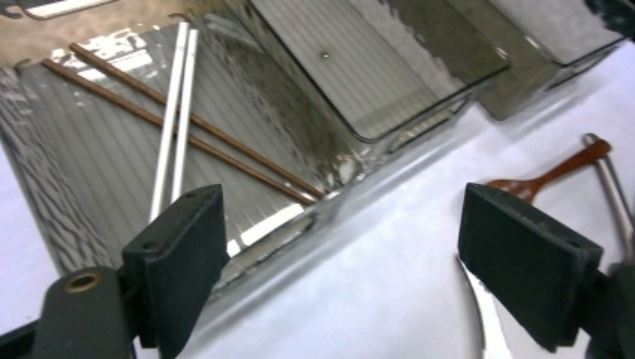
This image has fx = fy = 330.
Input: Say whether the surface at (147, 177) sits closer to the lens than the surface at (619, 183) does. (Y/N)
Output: Y.
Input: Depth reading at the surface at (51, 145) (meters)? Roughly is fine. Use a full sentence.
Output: The camera's distance to the surface at (51, 145) comes out to 0.24 metres.
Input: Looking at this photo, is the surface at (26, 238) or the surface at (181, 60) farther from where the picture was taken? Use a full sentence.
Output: Out of the surface at (26, 238) and the surface at (181, 60), the one further from the camera is the surface at (181, 60).
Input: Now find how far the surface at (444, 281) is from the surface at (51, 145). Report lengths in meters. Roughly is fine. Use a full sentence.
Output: The surface at (444, 281) lies at a distance from the surface at (51, 145) of about 0.31 metres.
